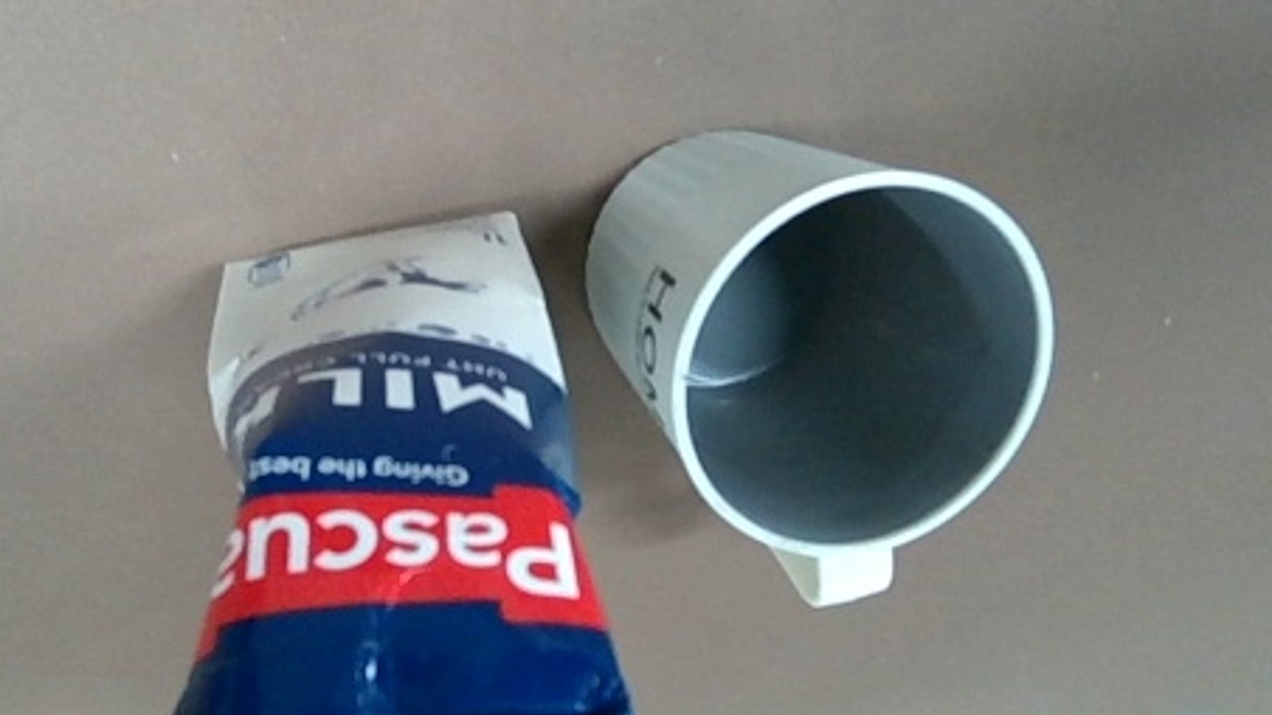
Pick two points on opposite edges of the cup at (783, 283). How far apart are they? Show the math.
Physical size ≈ 11.8 cm
Edge pixels: (653, 153), (987, 488)
Apparent size = √((987 − 653)² + (488 − 153)²) = 473 px
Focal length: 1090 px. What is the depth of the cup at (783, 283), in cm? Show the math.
Depth = focal length × physical size ÷ apparent size = 1090 × 11.8 ÷ 473 = 27.2 cm
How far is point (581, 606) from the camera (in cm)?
12.6
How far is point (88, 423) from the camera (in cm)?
29.8
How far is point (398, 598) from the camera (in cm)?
11.9
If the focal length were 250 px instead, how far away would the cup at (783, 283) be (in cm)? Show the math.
Depth = focal length × physical size ÷ apparent size = 250 × 11.8 ÷ 473 = 6.2 cm
